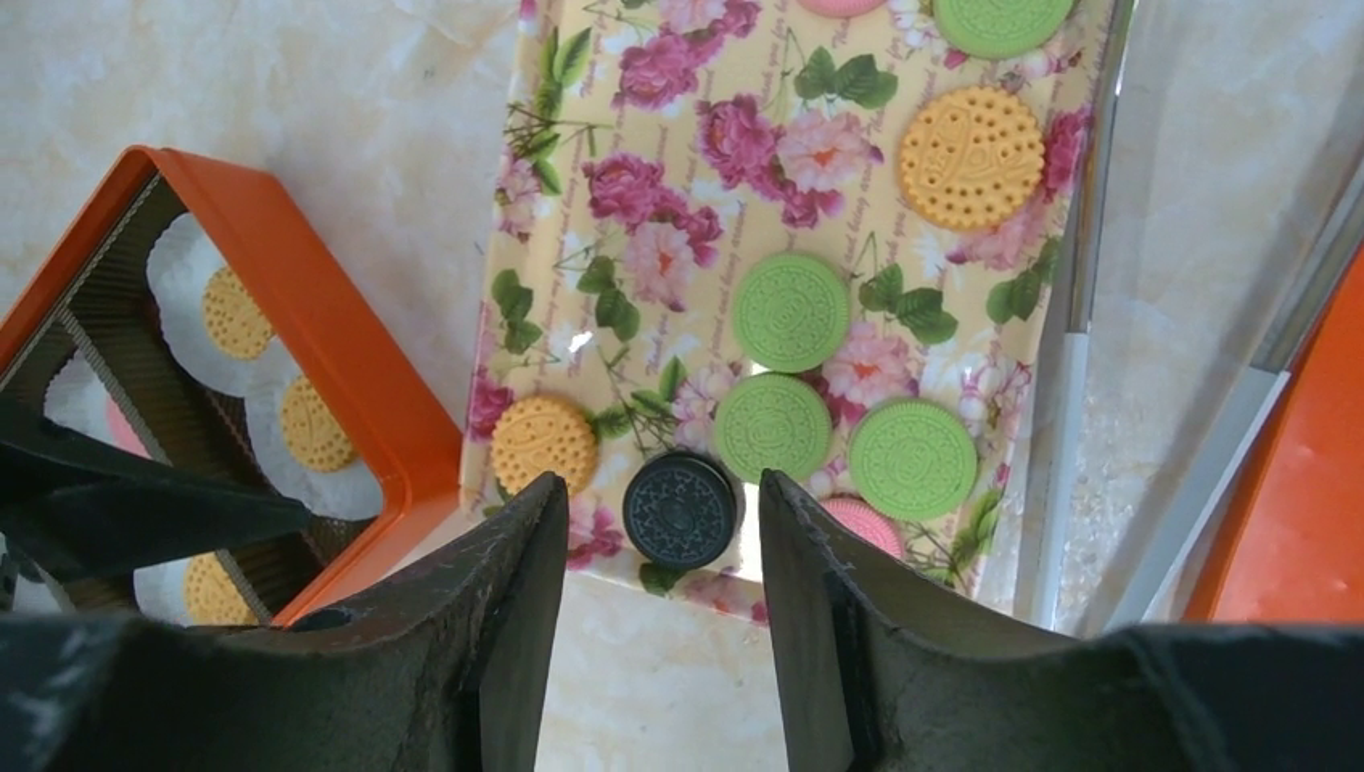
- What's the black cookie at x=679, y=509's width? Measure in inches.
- 1.9 in
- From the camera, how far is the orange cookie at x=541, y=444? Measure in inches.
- 11.6 in
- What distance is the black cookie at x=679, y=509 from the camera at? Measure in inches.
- 10.9 in
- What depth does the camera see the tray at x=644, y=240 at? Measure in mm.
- 285 mm
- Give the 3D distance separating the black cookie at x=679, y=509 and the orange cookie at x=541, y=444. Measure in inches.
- 2.6 in
